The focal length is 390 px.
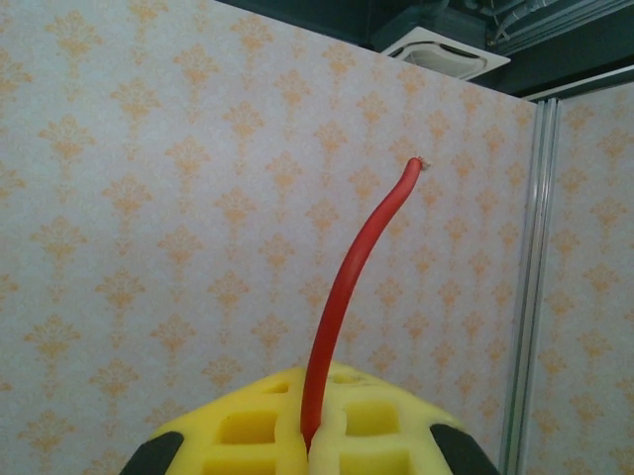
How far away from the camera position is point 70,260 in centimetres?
48.3

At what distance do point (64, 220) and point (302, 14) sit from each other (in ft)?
10.700

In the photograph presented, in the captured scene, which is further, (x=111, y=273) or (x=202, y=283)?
(x=202, y=283)

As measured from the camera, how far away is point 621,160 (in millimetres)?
690

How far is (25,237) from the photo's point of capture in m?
0.461

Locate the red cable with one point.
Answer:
(347, 277)

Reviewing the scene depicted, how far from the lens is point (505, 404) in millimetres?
830

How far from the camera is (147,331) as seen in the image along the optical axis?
1.728 feet

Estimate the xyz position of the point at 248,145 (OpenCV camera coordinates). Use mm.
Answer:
(-93, -135, 568)

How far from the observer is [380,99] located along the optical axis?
0.655 meters

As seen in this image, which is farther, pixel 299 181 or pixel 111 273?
pixel 299 181

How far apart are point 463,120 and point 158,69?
0.535m

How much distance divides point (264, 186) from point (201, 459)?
0.541 meters

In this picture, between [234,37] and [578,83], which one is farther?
[578,83]

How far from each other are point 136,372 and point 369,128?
0.512m

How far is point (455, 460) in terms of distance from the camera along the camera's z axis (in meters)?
0.054

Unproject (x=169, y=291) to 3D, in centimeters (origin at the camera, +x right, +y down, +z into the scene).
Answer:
(-19.6, 7.3, 53.6)

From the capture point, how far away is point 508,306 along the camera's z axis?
0.817 m
